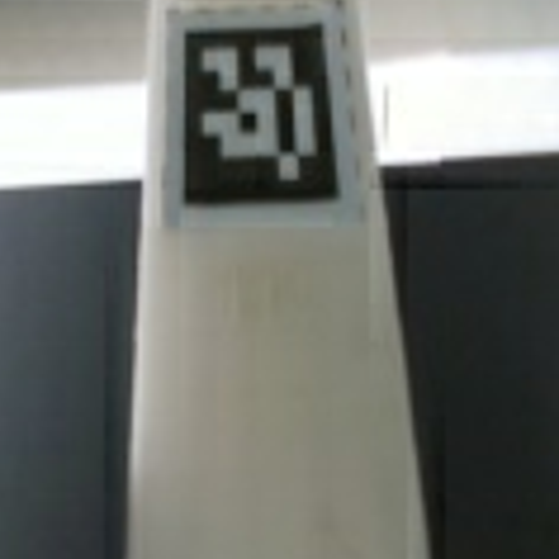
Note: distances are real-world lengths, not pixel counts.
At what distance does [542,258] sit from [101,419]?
0.178m

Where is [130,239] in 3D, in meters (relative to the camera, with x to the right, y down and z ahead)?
(-0.055, -0.008, 0.272)

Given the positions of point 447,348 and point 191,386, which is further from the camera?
point 447,348

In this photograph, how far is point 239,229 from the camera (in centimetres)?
8.7

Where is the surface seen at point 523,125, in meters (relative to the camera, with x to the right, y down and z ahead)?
(0.066, -0.024, 0.210)

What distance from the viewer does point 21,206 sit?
26.5 cm

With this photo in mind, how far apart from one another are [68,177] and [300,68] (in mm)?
135

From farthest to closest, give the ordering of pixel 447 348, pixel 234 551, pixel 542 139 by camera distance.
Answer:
pixel 447 348
pixel 542 139
pixel 234 551

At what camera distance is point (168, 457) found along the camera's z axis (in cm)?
7.7

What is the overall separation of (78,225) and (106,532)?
4.49 inches

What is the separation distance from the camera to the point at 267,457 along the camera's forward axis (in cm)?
7.8

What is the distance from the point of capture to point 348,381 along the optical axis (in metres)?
0.082

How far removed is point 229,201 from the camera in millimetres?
89

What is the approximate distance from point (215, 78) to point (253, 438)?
30mm

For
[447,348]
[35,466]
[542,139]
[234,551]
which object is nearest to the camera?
[234,551]

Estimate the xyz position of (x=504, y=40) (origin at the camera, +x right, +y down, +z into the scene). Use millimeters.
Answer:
(59, -36, 203)

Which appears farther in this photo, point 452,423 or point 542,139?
point 452,423

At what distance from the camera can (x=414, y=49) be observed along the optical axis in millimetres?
204

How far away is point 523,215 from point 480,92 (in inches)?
2.80

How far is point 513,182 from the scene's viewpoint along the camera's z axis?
262 millimetres

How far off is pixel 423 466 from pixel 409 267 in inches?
2.76

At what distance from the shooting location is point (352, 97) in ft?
0.318

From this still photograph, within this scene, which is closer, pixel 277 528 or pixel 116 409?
pixel 277 528
